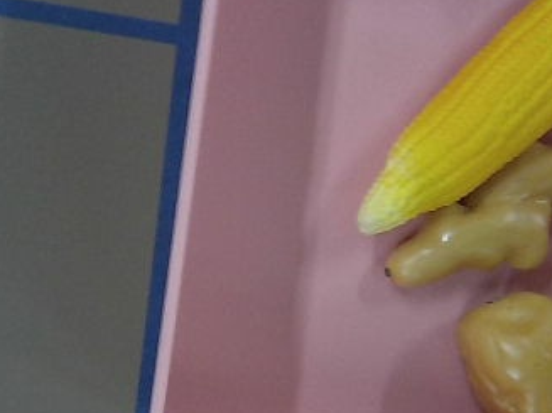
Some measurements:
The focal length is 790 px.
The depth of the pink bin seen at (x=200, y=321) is 36.6cm.
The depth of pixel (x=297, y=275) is 37.7cm.
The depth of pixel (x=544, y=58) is 35.7cm.
